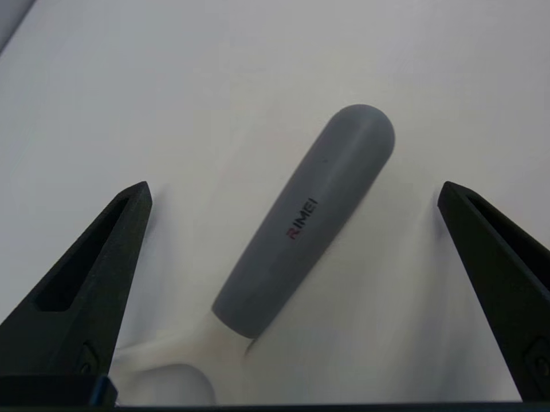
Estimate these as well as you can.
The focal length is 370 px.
- closer to viewer the peeler at (x=305, y=220) vs point (x=166, y=26): the peeler at (x=305, y=220)
- point (x=154, y=213) depth: 14 cm
- point (x=426, y=302) depth value: 13 cm
- point (x=280, y=380) distance from lens: 13 cm
- line length point (x=154, y=213) to the peeler at (x=305, y=220): 6 cm
- nearest pick (point (x=259, y=51), point (x=409, y=363)): point (x=409, y=363)
